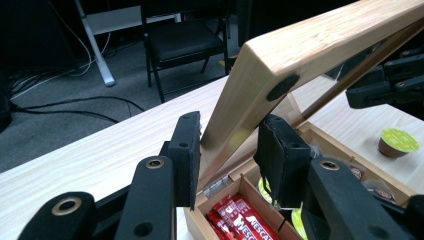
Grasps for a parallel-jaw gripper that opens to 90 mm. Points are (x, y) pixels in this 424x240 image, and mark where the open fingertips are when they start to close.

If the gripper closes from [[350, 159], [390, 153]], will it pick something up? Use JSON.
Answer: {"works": false, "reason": "finger_hits_object"}

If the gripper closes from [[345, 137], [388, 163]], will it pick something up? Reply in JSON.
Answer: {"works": false, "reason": "slips"}

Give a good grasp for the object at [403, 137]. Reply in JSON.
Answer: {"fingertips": [[368, 137], [414, 163]]}

